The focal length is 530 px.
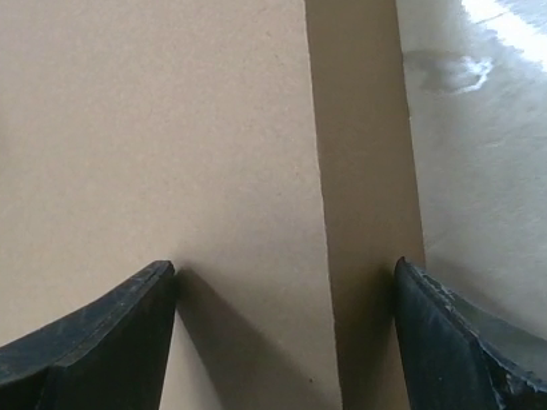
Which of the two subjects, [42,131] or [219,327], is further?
[42,131]

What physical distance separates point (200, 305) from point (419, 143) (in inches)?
3.40

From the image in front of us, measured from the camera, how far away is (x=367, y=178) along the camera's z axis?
0.136 m

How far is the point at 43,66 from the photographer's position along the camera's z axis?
0.620 feet

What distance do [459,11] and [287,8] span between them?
0.223ft

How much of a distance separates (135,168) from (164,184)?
0.046 feet

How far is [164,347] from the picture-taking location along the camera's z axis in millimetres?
135

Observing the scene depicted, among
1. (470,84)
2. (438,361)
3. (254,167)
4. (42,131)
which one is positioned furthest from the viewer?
(42,131)

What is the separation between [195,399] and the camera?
0.141m

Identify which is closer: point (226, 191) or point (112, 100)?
point (226, 191)

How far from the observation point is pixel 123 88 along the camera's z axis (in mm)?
160

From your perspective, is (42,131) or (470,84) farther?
(42,131)

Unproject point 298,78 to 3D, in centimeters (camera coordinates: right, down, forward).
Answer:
(0.6, -2.9, 12.1)

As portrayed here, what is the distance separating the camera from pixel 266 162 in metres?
0.126

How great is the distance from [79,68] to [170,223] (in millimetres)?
67

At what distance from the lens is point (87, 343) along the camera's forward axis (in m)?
0.088

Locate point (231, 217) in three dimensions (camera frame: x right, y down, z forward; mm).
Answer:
(-11, 3, 133)

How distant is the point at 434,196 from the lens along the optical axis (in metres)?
0.166

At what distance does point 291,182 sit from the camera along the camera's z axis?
12.2 cm

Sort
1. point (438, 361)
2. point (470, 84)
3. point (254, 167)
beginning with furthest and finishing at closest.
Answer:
1. point (470, 84)
2. point (254, 167)
3. point (438, 361)

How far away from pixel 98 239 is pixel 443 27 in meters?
0.129

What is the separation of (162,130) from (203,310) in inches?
2.02

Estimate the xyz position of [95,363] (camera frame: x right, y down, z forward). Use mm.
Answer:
(-29, 26, 87)
